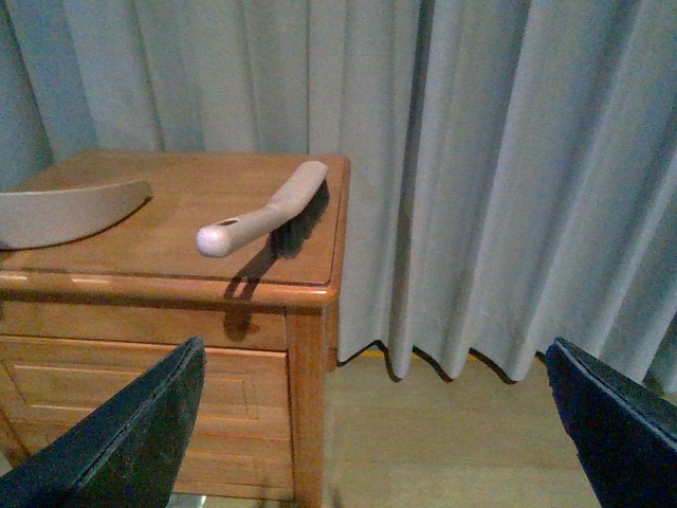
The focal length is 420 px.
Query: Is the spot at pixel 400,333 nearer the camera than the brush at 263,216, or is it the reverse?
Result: the brush at 263,216
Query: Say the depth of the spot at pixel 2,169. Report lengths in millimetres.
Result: 702 mm
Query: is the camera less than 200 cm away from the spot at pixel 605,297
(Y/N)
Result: Y
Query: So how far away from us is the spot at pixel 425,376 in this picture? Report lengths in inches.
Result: 41.3 in
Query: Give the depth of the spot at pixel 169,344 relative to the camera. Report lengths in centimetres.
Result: 46.4 cm
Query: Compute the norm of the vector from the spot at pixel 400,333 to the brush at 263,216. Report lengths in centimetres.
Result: 67.2 cm
